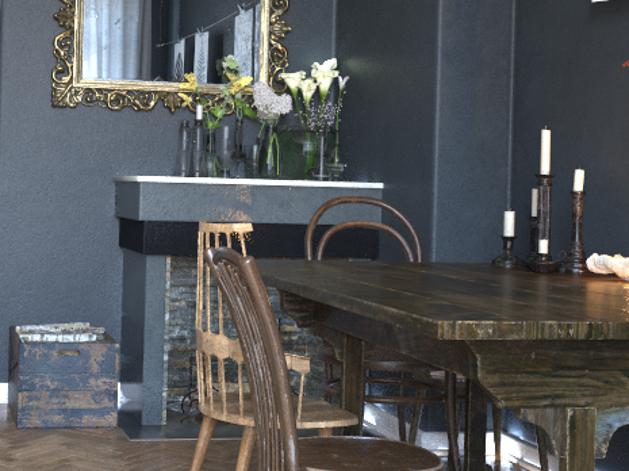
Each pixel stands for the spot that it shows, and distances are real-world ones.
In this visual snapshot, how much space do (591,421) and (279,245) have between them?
8.27 feet

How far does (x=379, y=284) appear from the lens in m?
2.78

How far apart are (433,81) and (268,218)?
84 centimetres

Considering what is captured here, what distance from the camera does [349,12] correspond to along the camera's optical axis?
17.2 ft

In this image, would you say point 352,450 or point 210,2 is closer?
point 352,450

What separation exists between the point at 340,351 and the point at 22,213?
2.05 m

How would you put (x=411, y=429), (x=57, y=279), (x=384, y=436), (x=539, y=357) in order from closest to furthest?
(x=539, y=357)
(x=411, y=429)
(x=384, y=436)
(x=57, y=279)

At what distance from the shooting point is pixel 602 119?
3.92 metres

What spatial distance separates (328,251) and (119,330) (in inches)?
40.1

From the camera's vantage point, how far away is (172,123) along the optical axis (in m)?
5.19

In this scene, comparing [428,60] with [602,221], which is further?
[428,60]

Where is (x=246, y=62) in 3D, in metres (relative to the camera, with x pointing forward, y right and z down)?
(5.27, -0.30, -0.76)

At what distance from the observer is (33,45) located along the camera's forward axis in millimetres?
4984

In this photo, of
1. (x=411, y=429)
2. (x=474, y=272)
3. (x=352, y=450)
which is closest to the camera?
(x=352, y=450)

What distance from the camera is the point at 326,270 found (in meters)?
3.22

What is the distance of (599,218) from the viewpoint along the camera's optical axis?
3.93 m

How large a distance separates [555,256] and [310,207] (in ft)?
3.36

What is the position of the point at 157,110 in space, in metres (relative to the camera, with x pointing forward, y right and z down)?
(5.17, -0.68, -0.54)

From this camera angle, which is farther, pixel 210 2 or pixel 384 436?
pixel 210 2

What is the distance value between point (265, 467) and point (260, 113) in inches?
115

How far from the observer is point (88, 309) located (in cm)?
511

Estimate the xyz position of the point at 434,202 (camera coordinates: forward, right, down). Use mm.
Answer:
(4400, 428, -122)

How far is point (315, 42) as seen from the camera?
5.38 meters
